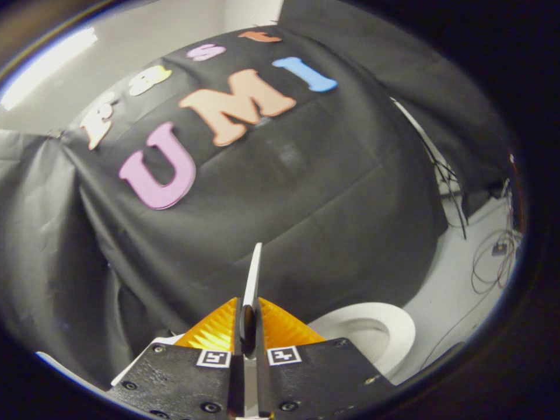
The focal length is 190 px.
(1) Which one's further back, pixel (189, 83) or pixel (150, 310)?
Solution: Pixel (189, 83)
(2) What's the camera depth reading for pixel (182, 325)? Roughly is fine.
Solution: Around 0.51 meters
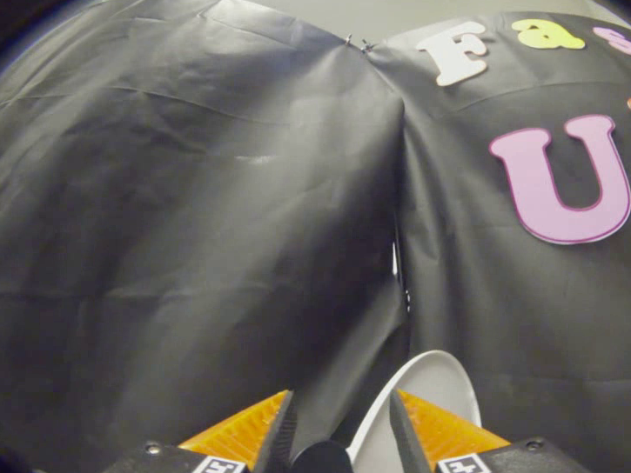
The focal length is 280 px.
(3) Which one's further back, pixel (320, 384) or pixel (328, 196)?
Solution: Pixel (328, 196)
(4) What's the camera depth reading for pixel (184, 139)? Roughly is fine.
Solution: Around 0.40 meters
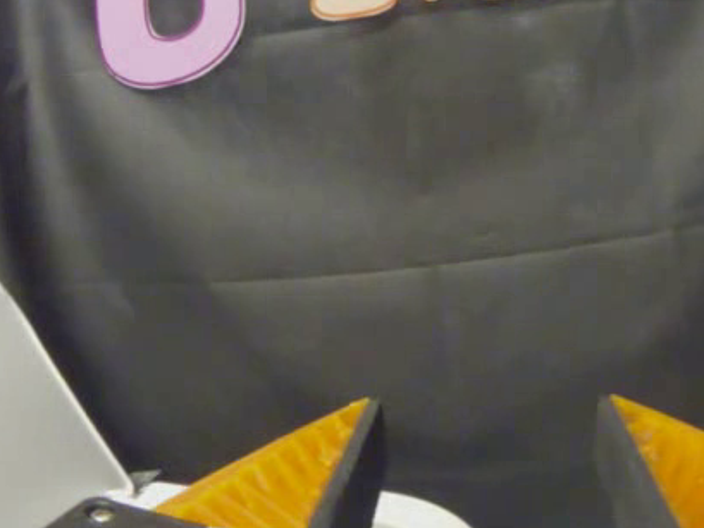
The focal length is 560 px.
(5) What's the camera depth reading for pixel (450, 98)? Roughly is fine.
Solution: Around 0.68 meters
